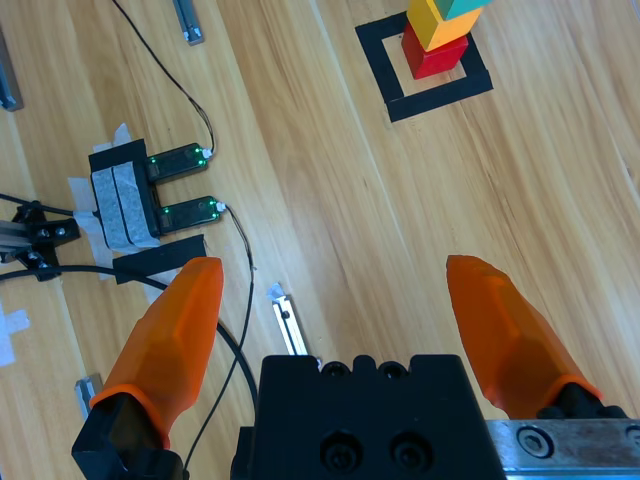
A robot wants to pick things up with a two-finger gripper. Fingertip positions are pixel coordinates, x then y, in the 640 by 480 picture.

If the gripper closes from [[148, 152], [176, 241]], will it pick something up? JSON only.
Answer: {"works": true}

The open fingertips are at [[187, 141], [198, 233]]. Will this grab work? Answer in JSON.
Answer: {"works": true}

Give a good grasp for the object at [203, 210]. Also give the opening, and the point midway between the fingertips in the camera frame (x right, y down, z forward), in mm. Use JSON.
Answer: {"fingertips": [[150, 151], [175, 242]], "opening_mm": 90, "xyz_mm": [-146, -48, 363]}

